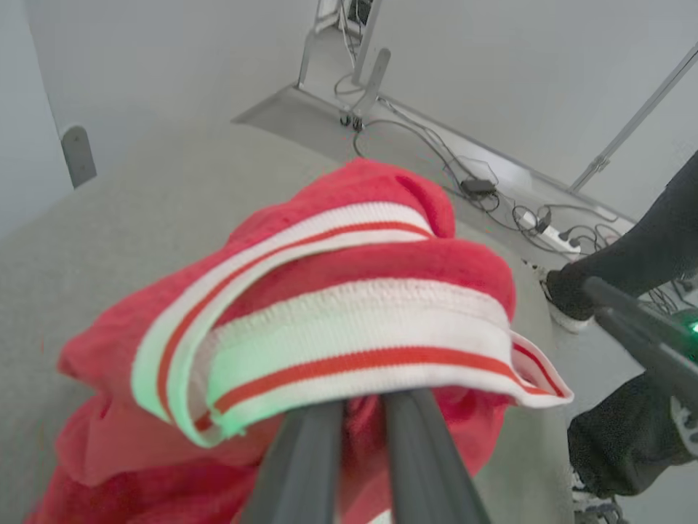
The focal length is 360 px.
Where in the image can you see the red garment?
(340, 321)

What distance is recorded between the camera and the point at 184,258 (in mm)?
351

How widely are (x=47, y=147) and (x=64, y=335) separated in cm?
30.7

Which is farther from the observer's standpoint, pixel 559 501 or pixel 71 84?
pixel 71 84

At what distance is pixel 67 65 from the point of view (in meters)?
0.437

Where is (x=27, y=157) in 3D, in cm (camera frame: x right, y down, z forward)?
(-38.3, -12.5, 43.6)

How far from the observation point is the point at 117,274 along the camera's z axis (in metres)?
0.327

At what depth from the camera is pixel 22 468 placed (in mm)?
203

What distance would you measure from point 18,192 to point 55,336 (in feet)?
0.926

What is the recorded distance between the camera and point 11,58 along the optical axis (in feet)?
1.220

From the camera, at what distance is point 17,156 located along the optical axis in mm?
422

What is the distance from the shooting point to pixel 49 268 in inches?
12.34

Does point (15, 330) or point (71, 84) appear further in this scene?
point (71, 84)

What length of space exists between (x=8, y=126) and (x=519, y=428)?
63.5cm

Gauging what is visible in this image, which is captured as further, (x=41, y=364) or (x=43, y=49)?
(x=43, y=49)

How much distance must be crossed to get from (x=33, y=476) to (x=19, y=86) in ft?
1.324

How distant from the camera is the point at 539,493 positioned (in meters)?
0.297

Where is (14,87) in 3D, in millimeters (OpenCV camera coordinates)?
(-355, -186, 387)
